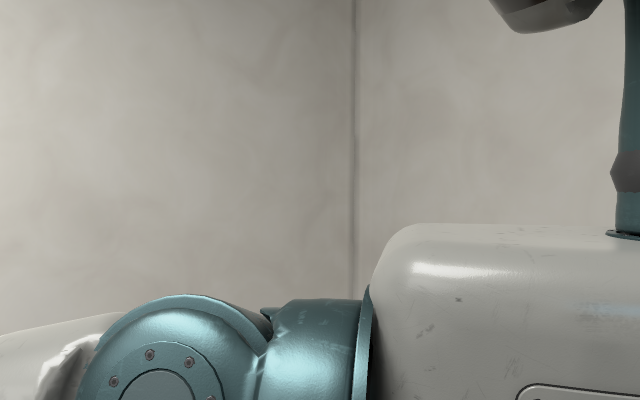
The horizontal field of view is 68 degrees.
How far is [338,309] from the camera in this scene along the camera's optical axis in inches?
9.15

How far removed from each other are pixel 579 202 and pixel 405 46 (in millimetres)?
1275

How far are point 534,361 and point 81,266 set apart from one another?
230.2cm

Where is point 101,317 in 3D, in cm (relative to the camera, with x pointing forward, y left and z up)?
(25.9, 11.9, -6.4)

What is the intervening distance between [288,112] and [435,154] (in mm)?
868

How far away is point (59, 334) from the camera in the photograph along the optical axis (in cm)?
24.7

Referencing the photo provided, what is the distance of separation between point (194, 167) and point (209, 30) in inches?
28.08

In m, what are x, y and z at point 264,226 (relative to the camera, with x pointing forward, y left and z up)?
(2.665, 0.311, -0.149)

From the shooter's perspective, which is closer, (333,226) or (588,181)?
(588,181)

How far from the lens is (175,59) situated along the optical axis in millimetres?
2362

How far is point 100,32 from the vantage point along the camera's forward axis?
216.8 cm

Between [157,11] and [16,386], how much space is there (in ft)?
7.877

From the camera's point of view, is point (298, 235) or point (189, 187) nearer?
point (189, 187)

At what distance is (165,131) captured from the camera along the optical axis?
92.28 inches

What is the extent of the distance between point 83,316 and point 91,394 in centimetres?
221.7

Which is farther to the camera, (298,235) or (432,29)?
(298,235)

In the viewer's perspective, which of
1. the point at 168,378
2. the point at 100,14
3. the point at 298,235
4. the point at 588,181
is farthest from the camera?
the point at 298,235

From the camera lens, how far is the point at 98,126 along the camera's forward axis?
2.174 meters

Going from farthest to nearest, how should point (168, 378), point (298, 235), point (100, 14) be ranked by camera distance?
point (298, 235)
point (100, 14)
point (168, 378)

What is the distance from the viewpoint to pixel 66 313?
83.52 inches

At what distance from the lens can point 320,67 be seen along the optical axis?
9.339 feet

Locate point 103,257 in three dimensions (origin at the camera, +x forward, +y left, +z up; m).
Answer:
(2.201, 1.002, -0.266)

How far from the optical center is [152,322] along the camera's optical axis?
0.225 m
